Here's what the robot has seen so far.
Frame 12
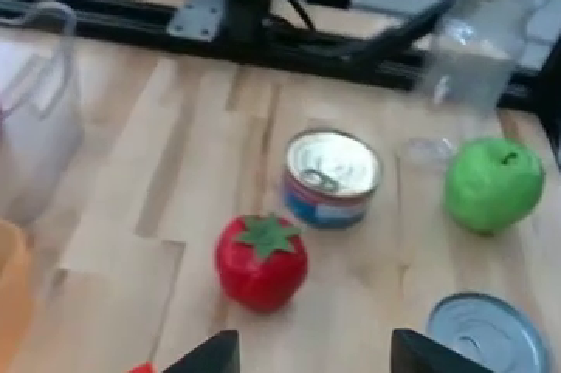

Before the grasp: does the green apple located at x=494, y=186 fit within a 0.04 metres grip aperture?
No.
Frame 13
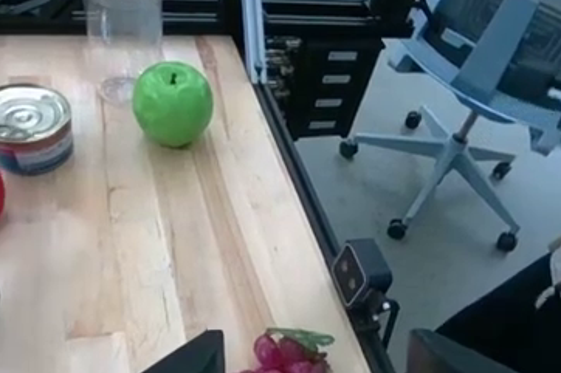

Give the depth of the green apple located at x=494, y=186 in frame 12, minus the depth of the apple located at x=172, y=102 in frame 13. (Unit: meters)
-0.073 metres.
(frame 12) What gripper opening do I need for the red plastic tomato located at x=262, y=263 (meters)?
About 0.062 metres.
